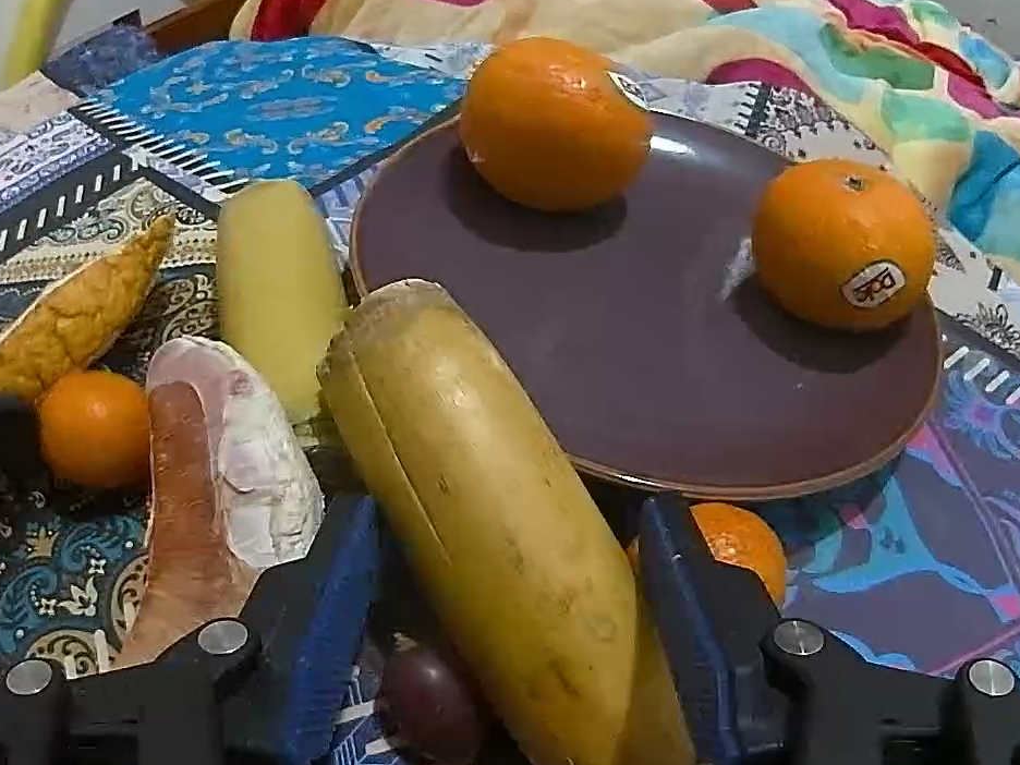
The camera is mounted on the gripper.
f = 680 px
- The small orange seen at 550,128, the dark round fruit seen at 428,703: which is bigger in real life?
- The small orange
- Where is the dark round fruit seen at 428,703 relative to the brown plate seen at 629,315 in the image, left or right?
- Left
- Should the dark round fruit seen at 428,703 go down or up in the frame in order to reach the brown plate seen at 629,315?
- Up
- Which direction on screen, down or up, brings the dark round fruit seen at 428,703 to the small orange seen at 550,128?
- Up
